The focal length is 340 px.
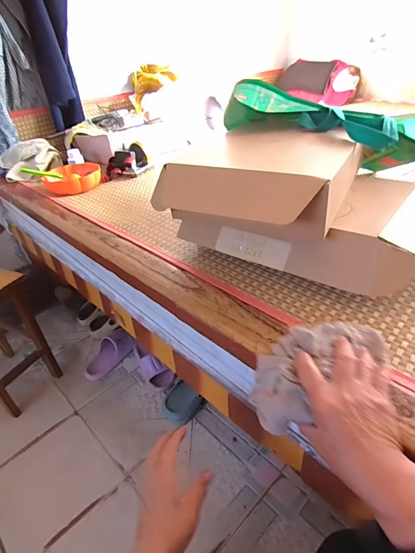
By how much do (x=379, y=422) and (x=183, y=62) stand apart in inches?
90.99

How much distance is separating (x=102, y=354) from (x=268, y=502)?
74.9 centimetres

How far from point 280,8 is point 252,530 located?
2.400 m

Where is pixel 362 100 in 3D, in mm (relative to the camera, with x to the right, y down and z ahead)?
(828, -940, 1801)

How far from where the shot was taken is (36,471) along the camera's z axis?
0.924m

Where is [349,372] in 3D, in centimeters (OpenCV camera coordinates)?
(15.0, 10.1, 35.5)

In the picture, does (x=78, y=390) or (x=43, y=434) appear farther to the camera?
(x=78, y=390)

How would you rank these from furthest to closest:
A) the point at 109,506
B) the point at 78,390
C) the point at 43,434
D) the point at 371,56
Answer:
the point at 371,56 → the point at 78,390 → the point at 43,434 → the point at 109,506

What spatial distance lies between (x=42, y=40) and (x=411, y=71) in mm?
1736

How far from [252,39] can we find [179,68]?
0.466 meters

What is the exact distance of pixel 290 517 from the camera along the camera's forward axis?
2.653 ft

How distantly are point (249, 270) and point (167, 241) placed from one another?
0.710ft

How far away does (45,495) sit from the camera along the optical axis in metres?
0.877

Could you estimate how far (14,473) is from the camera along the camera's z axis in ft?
3.064

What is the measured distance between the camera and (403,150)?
726 mm

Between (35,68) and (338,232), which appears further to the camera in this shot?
(35,68)

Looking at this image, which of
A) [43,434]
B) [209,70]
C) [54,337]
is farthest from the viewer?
[209,70]

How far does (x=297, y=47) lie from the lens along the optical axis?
195.3 cm

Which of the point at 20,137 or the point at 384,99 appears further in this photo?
the point at 384,99

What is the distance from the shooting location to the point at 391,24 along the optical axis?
1.703 metres

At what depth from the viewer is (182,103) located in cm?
141.1

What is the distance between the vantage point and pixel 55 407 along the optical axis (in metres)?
1.127

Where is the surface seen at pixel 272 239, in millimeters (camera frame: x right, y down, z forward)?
(107, -61, 556)
